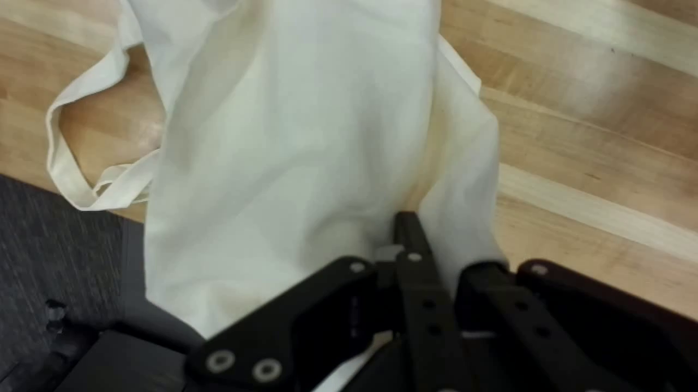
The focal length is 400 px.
Compute the depth of point [54, 275] in camera coordinates. I need it in millimetres. Return JSON.
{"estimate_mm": 2058}
Compute the depth of point [486, 372] in camera coordinates. I need it in millimetres. Return JSON.
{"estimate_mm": 83}
Compute the depth of point [500, 294] in camera coordinates. I need it in millimetres. Return JSON.
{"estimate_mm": 100}
